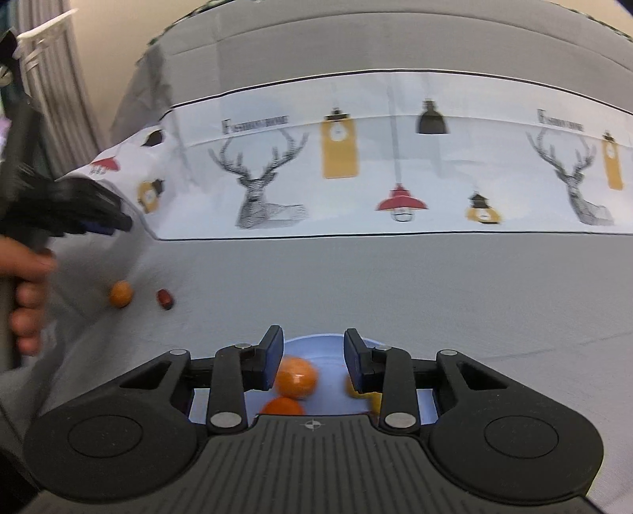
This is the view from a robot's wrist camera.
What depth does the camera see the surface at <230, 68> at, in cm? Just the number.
46.2
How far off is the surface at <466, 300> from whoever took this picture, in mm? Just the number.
302
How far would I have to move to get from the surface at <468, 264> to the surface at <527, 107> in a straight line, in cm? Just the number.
35.9
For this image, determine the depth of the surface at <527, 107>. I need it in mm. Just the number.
384
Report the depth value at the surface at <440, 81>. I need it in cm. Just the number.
41.1
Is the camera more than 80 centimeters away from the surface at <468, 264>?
no
